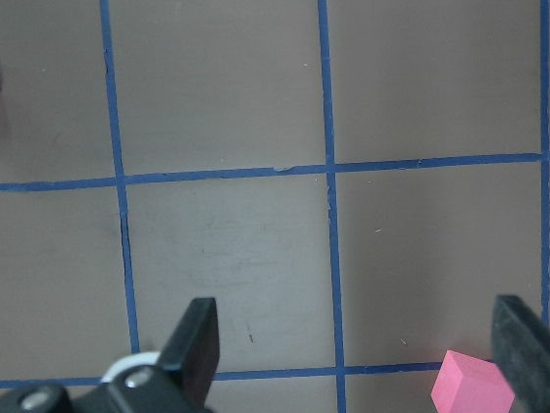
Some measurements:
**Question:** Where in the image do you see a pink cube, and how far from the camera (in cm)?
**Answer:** (x=472, y=391), 46 centimetres

